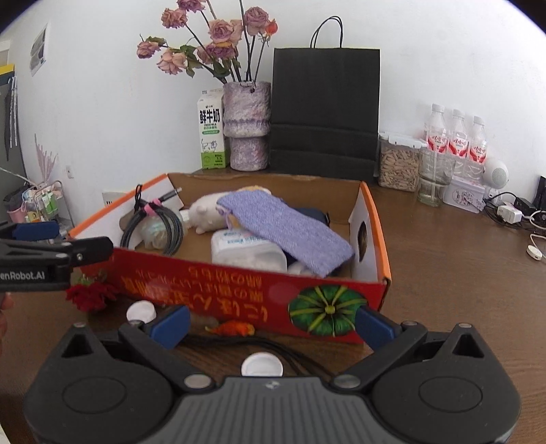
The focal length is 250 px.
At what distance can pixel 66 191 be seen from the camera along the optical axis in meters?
1.24

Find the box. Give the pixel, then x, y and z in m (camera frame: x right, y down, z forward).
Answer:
(239, 294), at (-0.026, 0.036, 0.191)

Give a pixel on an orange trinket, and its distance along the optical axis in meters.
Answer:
[232, 329], 0.204 meters

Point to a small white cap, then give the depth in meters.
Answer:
(141, 311), 0.217 meters

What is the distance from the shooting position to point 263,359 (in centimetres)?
17.9

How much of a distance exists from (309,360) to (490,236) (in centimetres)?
43.5

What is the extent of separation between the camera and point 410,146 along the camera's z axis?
0.47 metres

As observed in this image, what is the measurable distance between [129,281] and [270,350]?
0.15 metres

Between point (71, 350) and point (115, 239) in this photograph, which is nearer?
point (71, 350)

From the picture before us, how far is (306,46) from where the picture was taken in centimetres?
51.5

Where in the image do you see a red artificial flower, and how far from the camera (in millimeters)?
(90,295), 201 millimeters

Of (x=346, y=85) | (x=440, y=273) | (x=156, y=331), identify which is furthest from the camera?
(x=346, y=85)

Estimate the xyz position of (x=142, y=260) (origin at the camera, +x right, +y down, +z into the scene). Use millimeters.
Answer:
(-111, 11, 196)

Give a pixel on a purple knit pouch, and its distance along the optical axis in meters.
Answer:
[287,229], 0.267 meters

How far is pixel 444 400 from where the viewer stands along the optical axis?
0.04m

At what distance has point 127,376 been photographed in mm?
51

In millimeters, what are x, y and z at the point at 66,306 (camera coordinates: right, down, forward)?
(-253, 73, 226)

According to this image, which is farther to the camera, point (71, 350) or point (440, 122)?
point (440, 122)

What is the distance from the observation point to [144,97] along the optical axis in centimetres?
75.3

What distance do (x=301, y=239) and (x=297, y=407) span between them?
0.716ft

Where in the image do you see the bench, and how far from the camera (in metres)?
[444, 290], 0.246 metres

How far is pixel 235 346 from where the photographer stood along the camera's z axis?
0.20 m

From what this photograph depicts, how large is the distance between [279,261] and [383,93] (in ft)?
1.88
